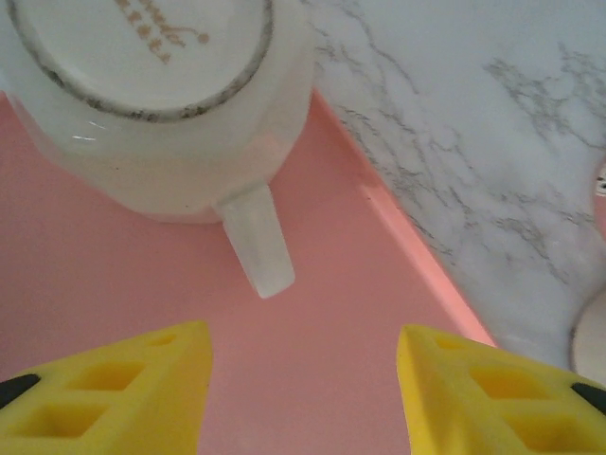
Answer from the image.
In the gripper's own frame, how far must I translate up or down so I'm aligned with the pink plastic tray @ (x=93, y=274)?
Move the gripper 28 mm down.
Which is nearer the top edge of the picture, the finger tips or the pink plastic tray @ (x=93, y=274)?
The pink plastic tray @ (x=93, y=274) is closer to the top edge than the finger tips.
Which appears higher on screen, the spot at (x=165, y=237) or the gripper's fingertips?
In the photo, the spot at (x=165, y=237) appears higher than the gripper's fingertips.
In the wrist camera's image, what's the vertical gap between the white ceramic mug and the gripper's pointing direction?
Offset is 59 mm up.
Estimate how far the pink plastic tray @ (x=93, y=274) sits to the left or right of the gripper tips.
Just about 96 mm left.
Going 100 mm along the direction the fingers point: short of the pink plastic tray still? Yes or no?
no
